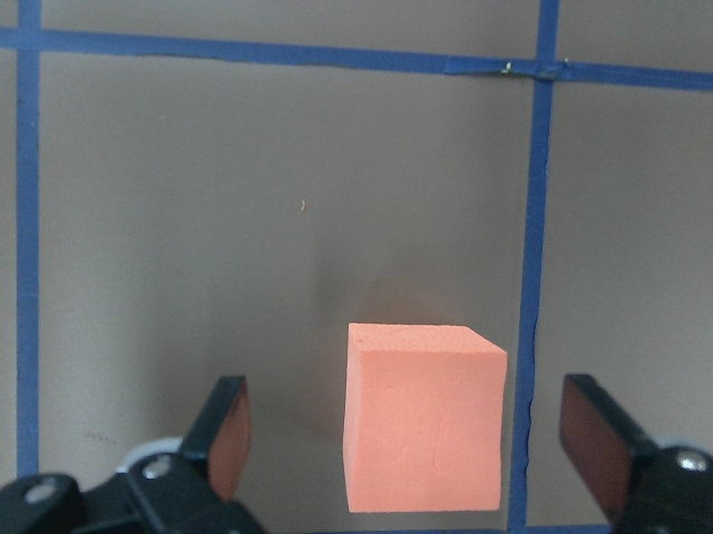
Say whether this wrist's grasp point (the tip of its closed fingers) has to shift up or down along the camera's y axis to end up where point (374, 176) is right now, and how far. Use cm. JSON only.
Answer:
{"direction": "up", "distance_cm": 8.2}

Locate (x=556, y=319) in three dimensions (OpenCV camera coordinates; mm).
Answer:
(97, 28, 266)

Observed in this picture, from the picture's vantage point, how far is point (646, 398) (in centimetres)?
27.3

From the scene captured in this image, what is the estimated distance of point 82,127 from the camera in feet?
0.786

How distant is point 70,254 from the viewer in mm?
242

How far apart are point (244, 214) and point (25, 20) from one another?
131 mm

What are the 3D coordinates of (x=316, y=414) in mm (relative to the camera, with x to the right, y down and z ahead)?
(-24, 74, 257)

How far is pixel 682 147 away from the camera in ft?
0.877

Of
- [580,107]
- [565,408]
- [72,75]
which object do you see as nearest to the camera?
[565,408]

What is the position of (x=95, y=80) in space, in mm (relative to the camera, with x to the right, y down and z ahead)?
(-124, -85, 239)

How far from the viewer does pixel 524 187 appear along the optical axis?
0.855ft

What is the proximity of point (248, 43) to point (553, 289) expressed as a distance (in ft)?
0.627

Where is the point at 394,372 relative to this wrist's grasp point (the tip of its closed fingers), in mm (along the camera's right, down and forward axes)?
(0, 2, 39)

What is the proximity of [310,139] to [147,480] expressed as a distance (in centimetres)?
18.4

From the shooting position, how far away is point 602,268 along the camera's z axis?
267 mm

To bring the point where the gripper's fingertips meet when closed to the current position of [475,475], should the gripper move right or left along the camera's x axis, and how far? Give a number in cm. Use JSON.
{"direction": "right", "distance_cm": 3.1}

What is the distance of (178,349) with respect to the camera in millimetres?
249

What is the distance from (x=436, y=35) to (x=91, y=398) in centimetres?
24.0

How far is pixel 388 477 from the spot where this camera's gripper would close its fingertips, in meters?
0.058

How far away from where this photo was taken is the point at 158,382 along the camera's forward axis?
0.248m

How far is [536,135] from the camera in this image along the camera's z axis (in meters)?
0.260

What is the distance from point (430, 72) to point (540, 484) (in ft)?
0.711

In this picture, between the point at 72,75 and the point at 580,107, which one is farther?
the point at 580,107

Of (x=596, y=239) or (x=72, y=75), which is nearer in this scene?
(x=72, y=75)

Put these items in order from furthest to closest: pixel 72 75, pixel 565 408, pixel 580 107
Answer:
pixel 580 107 → pixel 72 75 → pixel 565 408

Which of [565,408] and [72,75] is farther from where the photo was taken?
[72,75]

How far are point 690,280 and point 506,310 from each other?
0.100 m
